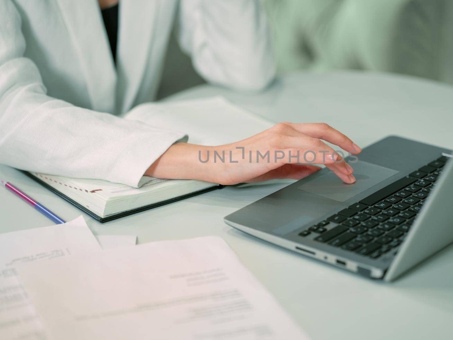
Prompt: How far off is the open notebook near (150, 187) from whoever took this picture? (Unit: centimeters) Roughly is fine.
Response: 95 centimeters

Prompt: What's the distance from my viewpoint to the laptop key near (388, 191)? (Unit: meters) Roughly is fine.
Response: 0.94 meters

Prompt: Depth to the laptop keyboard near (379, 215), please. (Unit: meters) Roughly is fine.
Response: 0.88 meters

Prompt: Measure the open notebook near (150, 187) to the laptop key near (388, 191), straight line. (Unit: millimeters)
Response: 289 millimeters

